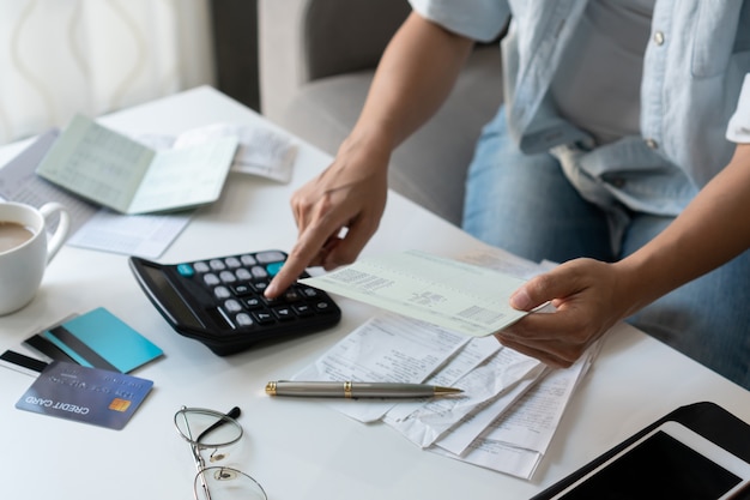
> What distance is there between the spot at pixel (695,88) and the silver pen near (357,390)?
Close to 42.4 centimeters.
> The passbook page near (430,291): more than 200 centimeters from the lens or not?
no
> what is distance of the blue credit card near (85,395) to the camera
Depth: 90.1 centimeters.
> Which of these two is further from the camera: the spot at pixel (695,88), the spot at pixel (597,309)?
The spot at pixel (695,88) is the farther one.
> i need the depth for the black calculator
Close to 96.9 centimeters.
